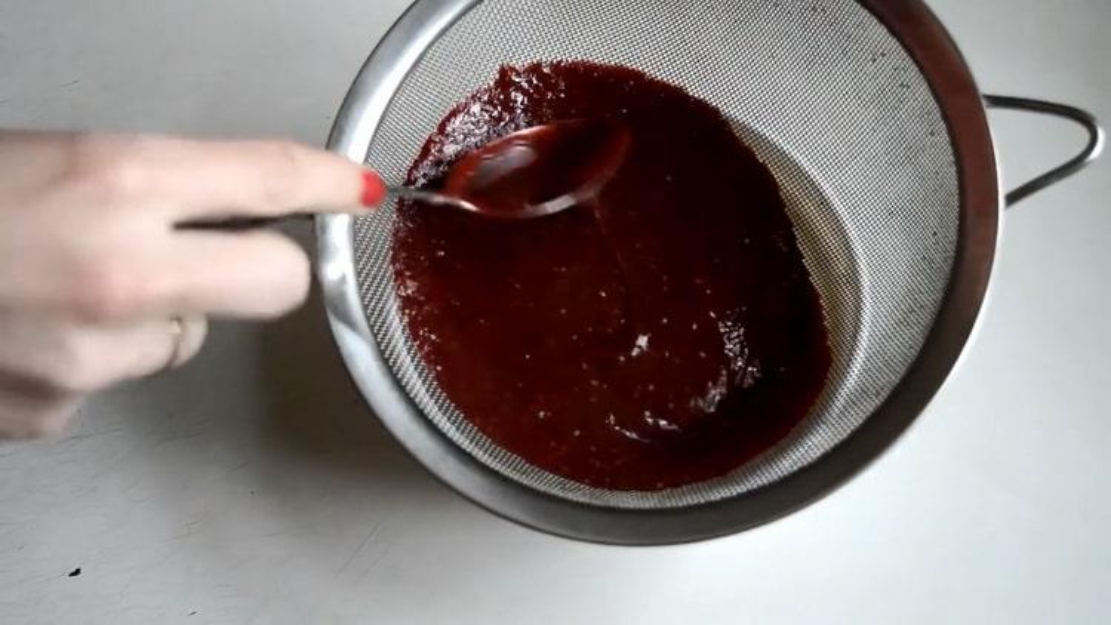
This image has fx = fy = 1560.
3D distance between the metal spoon at column 507, row 176 and the spoon handle at column 308, row 216 (m):
0.089
camera-to-metal spoon at column 507, row 176 distance (m):
0.476
